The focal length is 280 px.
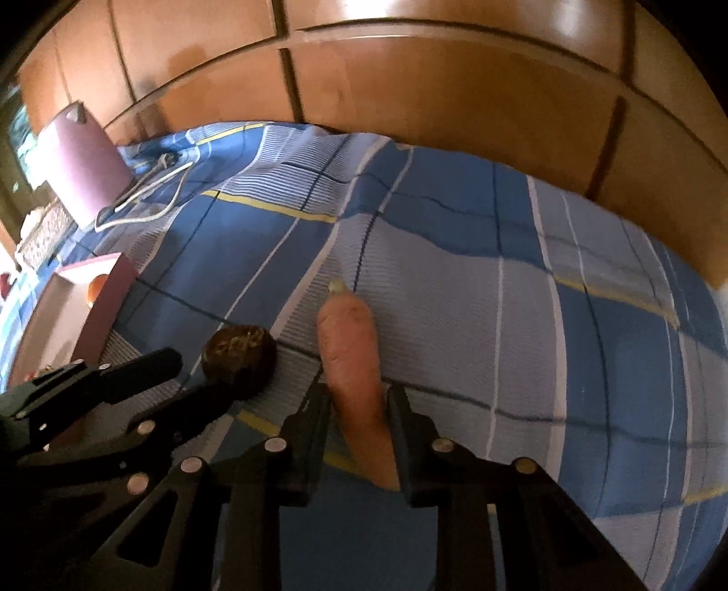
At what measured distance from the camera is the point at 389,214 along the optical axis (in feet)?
0.639

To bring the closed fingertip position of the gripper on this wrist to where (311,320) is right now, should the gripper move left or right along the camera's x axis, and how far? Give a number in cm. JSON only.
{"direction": "left", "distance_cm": 2.8}

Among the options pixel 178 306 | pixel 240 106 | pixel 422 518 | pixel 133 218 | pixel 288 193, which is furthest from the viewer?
pixel 240 106

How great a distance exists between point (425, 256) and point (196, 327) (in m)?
0.161

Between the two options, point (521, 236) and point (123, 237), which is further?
point (123, 237)

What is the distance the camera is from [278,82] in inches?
10.05

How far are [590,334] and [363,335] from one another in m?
0.145

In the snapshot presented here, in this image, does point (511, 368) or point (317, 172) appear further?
point (317, 172)

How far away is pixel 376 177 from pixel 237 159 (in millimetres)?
219

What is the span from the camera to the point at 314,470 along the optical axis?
72 millimetres

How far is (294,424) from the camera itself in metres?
0.088

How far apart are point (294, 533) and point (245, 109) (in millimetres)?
464

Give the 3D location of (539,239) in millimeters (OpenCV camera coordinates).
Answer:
(147, -63, 185)

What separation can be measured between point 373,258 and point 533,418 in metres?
0.129

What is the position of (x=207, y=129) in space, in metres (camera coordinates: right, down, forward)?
(-0.234, -0.292, 0.315)

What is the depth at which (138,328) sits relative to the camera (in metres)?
0.170

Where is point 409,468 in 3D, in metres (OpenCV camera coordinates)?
(0.015, 0.043, 0.071)

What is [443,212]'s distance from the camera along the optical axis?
0.669 feet

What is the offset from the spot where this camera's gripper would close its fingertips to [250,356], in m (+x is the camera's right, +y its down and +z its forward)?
(-0.055, -0.017, 0.003)

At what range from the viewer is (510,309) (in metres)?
0.152

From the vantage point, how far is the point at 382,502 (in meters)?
0.106

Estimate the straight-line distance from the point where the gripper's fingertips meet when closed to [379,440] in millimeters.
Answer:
26

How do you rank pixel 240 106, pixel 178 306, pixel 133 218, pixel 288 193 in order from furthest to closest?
pixel 240 106
pixel 133 218
pixel 288 193
pixel 178 306

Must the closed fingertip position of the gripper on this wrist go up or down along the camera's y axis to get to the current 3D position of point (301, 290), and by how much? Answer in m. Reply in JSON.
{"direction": "up", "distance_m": 0.054}

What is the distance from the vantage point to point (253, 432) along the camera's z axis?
5.09 inches

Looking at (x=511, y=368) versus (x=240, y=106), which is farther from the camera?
(x=240, y=106)

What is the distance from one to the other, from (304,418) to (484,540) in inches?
2.75
